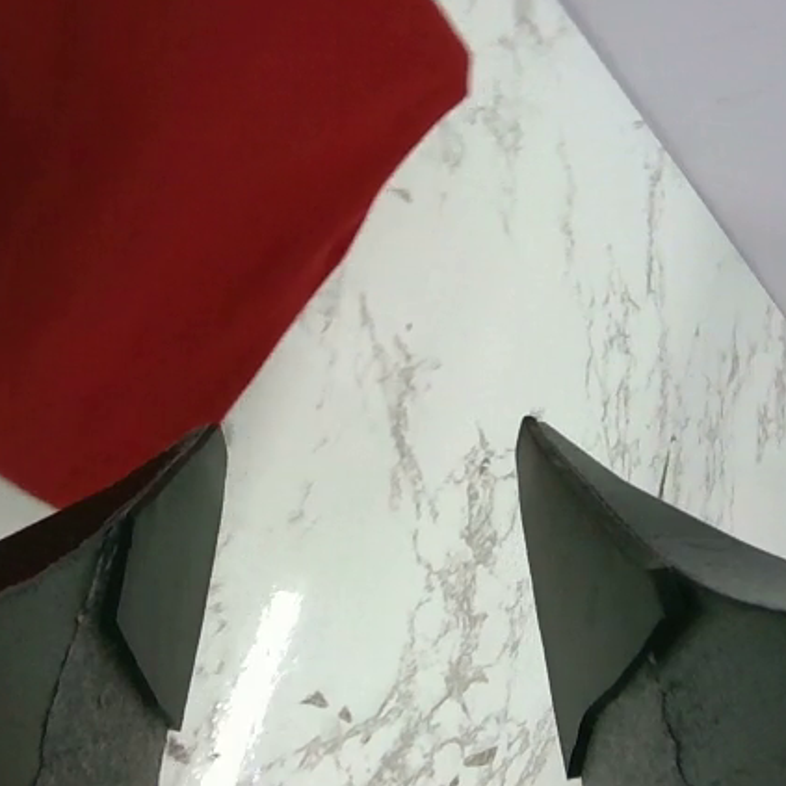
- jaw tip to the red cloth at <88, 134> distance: 143 millimeters
